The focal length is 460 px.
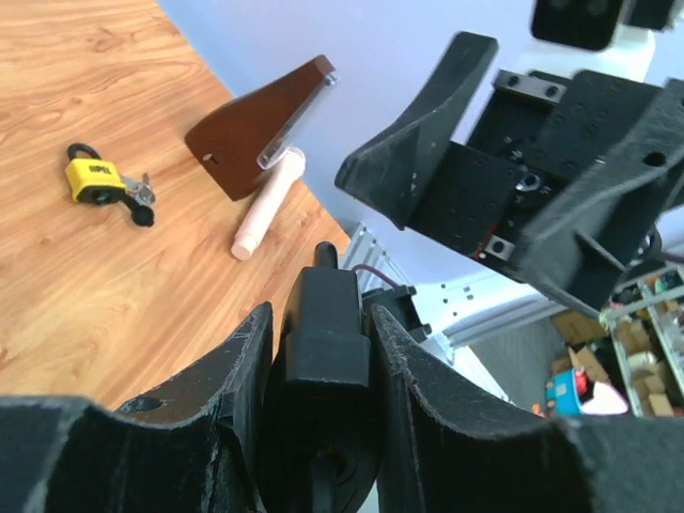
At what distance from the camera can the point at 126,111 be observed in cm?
53.6

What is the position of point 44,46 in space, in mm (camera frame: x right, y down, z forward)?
(-324, -228, 488)

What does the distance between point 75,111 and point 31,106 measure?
44 mm

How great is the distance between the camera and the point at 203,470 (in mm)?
62

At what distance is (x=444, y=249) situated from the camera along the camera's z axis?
32.81 inches

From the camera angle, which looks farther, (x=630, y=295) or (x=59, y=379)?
(x=630, y=295)

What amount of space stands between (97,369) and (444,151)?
333 millimetres

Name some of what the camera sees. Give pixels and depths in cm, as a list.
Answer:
- yellow padlock [94, 176]: 43.0 cm
- black padlock [324, 330]: 11.1 cm
- brown wedge [250, 134]: 56.2 cm

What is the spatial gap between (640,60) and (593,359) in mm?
4544

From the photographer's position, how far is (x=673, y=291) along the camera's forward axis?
15.162 feet

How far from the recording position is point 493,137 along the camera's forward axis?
0.787 ft

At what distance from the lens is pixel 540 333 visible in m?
4.279

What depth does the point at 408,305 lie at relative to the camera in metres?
0.517

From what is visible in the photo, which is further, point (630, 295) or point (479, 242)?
point (630, 295)

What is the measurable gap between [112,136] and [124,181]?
6.2cm

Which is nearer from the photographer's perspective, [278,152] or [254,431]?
[254,431]

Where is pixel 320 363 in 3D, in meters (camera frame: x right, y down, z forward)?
(-0.005, 0.024, 0.101)

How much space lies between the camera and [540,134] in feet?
0.715
